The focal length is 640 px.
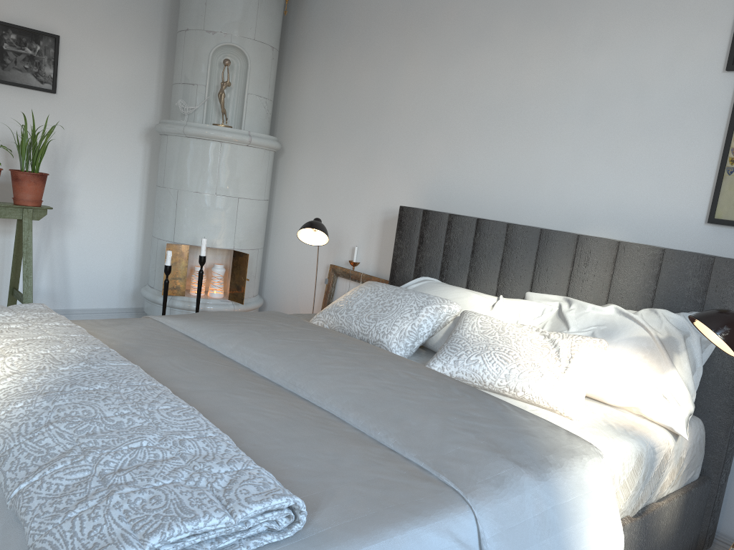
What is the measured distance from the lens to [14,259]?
3.48 meters

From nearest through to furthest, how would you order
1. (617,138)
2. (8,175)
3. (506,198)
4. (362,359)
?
(362,359)
(617,138)
(506,198)
(8,175)

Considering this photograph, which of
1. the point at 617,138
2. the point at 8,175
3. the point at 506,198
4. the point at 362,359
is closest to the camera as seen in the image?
the point at 362,359

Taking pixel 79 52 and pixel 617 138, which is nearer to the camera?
pixel 617 138

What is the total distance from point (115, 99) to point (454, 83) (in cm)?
219

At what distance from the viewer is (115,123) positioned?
13.2 ft

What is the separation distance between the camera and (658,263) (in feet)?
7.40

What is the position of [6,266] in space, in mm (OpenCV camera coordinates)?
(-2148, -123, 3783)

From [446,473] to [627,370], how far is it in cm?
95

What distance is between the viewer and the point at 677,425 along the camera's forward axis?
1885 millimetres

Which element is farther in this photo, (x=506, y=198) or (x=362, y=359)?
(x=506, y=198)

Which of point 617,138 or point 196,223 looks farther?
point 196,223

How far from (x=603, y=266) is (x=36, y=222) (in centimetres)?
325

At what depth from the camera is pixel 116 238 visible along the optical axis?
418 centimetres

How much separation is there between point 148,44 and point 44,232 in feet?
4.47

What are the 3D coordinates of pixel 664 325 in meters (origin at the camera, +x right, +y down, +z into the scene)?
(0.97, 0.13, 2.07)

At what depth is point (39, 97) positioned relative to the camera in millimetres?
3711

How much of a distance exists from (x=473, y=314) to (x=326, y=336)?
535 millimetres

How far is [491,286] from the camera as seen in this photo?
2791mm

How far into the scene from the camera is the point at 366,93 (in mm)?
3638

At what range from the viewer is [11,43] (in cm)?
355

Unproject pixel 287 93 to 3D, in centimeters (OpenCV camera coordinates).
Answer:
(-53, -128, 422)

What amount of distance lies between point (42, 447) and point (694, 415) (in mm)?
1936
